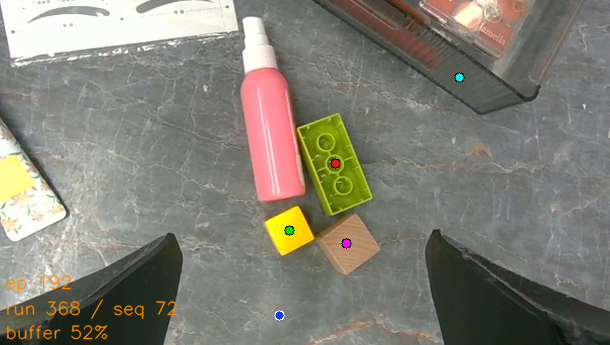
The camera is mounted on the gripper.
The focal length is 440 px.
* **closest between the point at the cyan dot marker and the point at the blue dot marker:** the point at the cyan dot marker
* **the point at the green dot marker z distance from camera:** 29 cm
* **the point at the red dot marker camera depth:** 31 cm
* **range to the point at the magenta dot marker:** 29 cm
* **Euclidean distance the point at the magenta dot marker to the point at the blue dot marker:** 7 cm
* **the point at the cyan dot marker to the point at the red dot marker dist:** 10 cm
